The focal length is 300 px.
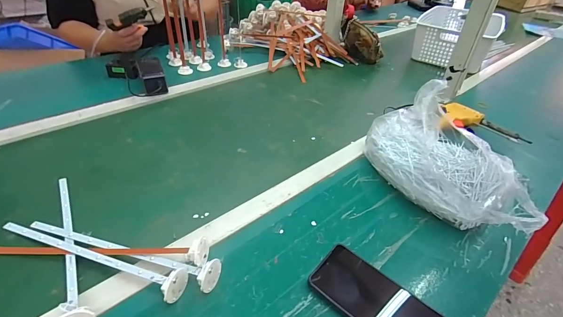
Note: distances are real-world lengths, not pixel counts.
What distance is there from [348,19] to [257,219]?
0.823m

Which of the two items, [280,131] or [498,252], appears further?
[280,131]

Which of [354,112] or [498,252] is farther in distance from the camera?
[354,112]

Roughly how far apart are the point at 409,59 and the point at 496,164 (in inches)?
29.68

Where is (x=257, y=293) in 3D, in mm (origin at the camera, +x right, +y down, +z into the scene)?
(-29, 168, 388)

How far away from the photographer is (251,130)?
677 millimetres

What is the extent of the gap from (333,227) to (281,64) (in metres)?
0.636

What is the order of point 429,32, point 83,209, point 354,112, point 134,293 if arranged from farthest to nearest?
point 429,32
point 354,112
point 83,209
point 134,293

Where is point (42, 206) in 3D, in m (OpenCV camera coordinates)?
(-0.364, 0.073, 0.494)

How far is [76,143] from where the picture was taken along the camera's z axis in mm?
619

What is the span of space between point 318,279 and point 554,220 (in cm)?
115.8

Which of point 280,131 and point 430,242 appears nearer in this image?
point 430,242

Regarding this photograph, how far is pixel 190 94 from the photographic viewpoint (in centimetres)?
78.3

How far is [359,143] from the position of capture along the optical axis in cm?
64.5

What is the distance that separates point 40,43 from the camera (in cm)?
211.9

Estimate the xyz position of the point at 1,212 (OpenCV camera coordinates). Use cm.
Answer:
(-41.0, 7.8, 48.1)

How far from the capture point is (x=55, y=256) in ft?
1.407

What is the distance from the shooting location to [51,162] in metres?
0.570

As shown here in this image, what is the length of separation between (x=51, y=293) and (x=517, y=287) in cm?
151.7

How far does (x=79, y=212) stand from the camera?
490 mm

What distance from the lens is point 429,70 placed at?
102.2 cm

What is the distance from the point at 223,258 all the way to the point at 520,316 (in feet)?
4.245

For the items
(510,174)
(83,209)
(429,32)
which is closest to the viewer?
(510,174)
